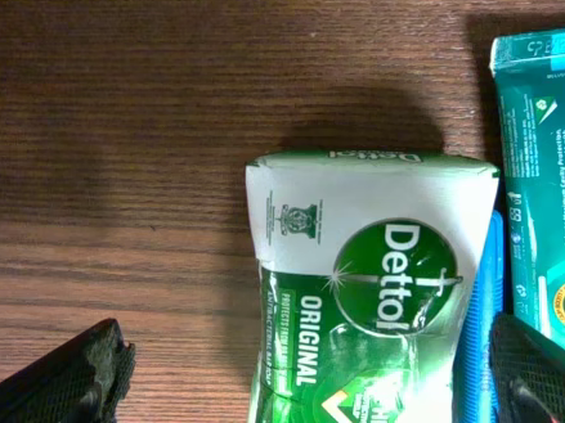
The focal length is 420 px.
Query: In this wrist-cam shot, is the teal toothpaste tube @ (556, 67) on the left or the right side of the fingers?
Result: Right
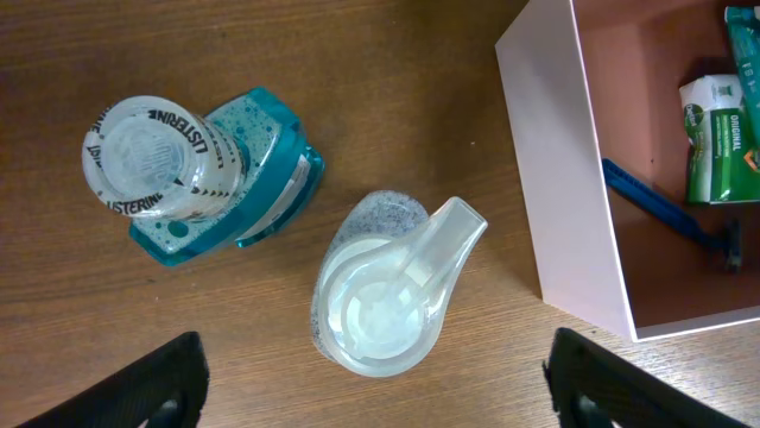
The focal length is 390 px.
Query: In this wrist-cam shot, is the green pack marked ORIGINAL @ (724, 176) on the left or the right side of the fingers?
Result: Right
